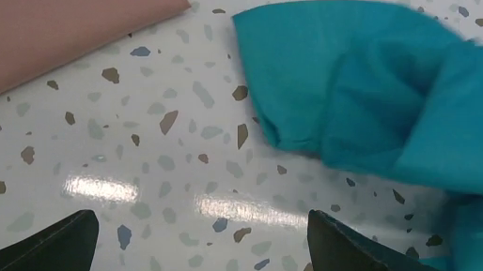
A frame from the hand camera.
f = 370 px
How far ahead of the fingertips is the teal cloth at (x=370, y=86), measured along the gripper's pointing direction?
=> The teal cloth at (x=370, y=86): 197 millimetres.
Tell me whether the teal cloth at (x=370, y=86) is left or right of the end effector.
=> Right, no doubt.
